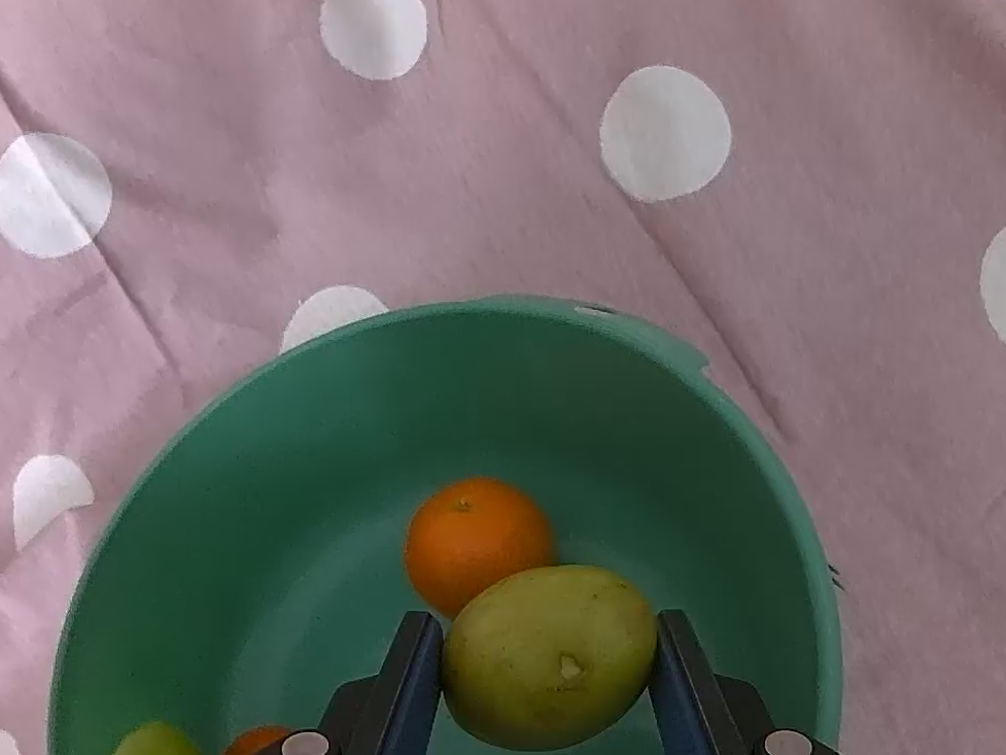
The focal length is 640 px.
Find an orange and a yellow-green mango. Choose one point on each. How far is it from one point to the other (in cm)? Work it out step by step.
Orange: at (477, 540), depth ≈ 17.9 cm
Yellow-green mango: at (550, 656), depth ≈ 9.9 cm
Difference across the image ≈ 2.2 cm
Depth difference = 17.9 - 9.9 = 8.0 cm
Distance = √(difference across the image² + depth difference²) = √(2.2² + 8.0²) = 8.3 cm
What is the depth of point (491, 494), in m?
0.187
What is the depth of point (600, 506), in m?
0.201
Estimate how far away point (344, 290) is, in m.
0.312
